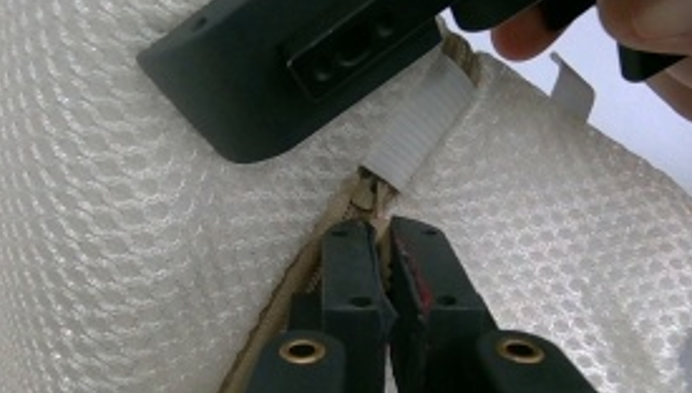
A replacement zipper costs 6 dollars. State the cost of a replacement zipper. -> 6 dollars
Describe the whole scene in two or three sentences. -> A white fabric item with a honeycomb-like mesh texture fills most of the view, with a tan zipper running along it. Black gripper jaws are close to the zipper's slider, which has a pale ribbed strip attached. A dark angular object is at the top, and some fingers are visible in the upper right.
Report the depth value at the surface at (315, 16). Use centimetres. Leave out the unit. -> 8.4
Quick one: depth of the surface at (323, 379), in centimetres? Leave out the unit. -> 6.3
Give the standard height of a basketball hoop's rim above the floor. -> 10 feet (about 3.05 metres)
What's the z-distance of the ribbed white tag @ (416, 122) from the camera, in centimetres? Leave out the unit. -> 13.1
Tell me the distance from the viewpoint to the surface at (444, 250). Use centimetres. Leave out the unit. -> 9.5
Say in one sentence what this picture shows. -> A black gripper reaches toward a zipper with a ribbed pull on a white, mesh-textured fabric item.
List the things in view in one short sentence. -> There are black gripper jaws, white mesh fabric, a tan zipper, pale tags, a dark angular object and some fingers.
